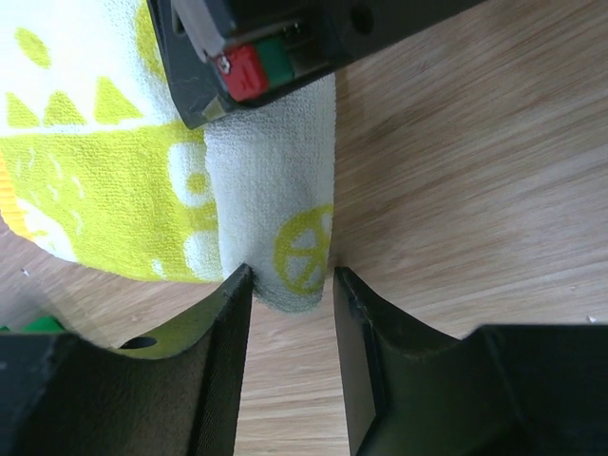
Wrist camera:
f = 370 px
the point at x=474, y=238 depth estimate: 0.124 m
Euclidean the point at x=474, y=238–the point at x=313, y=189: 0.056 m
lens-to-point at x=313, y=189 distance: 0.124 m
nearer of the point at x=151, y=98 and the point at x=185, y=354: the point at x=185, y=354
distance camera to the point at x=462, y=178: 0.118 m
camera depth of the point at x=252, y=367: 0.203 m
